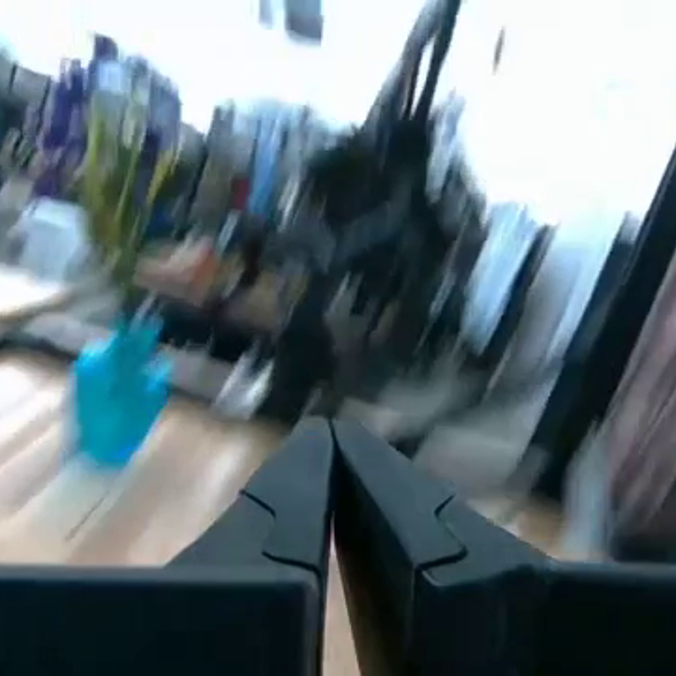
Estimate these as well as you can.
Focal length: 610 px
The blue vase @ [119, 372] sits 20.9 inches from the camera.
